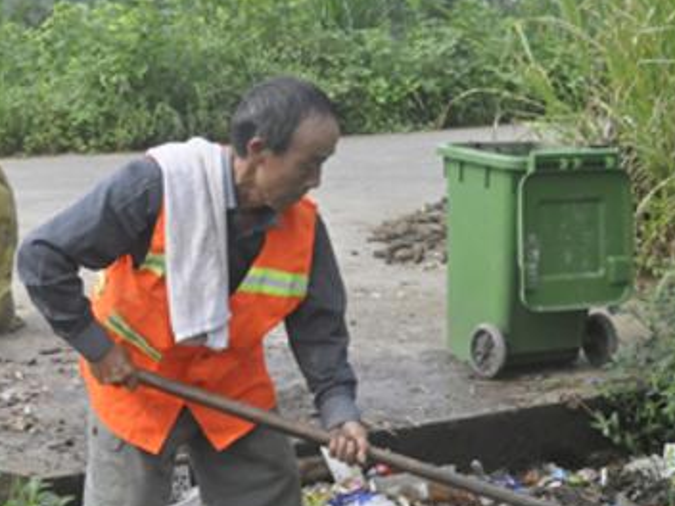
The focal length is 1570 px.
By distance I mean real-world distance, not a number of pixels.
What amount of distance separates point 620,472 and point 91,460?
1870 millimetres

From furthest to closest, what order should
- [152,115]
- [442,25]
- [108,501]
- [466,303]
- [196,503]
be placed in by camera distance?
1. [442,25]
2. [152,115]
3. [466,303]
4. [196,503]
5. [108,501]

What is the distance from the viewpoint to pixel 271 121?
3.28 metres

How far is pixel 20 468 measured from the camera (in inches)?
169

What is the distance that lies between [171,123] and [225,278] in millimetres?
9128

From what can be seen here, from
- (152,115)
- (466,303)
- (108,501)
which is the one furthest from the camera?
(152,115)

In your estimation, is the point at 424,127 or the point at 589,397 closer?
the point at 589,397

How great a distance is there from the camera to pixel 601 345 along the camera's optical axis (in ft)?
17.9

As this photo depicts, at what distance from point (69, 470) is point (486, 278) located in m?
1.64

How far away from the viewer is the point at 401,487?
4.57m

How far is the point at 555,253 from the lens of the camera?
518 centimetres

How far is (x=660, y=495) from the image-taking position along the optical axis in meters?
4.61

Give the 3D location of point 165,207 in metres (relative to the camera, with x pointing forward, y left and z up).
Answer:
(3.39, 0.37, 0.10)

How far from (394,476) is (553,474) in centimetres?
55

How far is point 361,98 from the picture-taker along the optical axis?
45.3 ft

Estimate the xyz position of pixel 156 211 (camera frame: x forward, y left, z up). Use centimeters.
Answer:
(341, 39, 9)

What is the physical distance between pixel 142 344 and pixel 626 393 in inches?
77.7

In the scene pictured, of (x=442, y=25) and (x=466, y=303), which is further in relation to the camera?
(x=442, y=25)

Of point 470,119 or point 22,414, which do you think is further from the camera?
point 470,119

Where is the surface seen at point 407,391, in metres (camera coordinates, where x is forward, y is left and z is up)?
(5.11, -0.23, -0.45)

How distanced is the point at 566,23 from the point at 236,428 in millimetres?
3758

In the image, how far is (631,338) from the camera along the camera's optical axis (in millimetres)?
5655

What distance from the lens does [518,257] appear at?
5.11 meters
